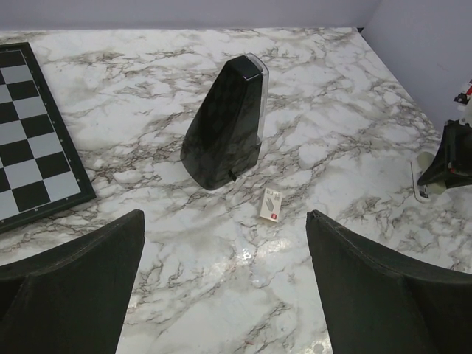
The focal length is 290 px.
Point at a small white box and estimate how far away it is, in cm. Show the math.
Location: (273, 197)
Endpoints: (262, 203), (280, 206)
Size in the image = sqrt((280 - 262)**2 + (206 - 203)**2) = 18 px
Actual size ~ 3.0 cm
Distance = focal length * actual size / size in the image = 290 * 3.0 / 18 = 48.3 cm
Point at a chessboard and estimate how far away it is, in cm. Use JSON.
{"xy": [45, 181], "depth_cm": 37.8}
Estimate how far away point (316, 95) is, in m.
0.646
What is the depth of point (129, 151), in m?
0.456
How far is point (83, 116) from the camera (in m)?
0.465
